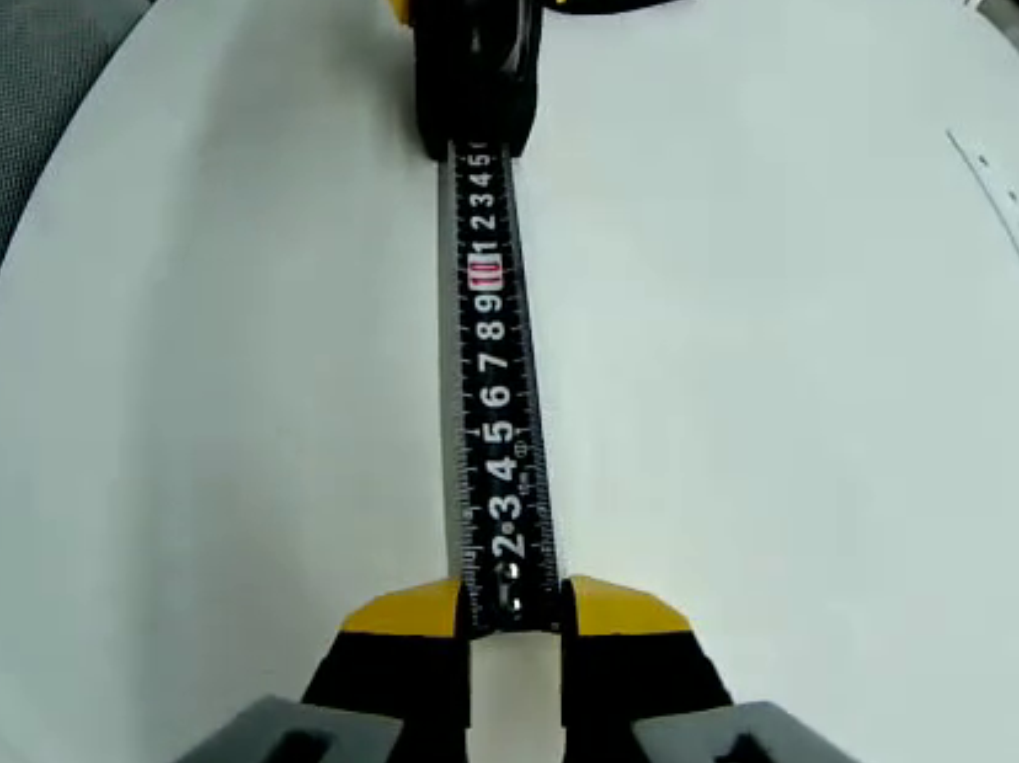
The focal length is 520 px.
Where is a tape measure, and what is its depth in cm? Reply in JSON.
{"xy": [503, 486], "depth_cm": 12.3}
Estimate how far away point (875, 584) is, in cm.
13.1
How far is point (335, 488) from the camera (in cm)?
13.5
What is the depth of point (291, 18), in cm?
24.1
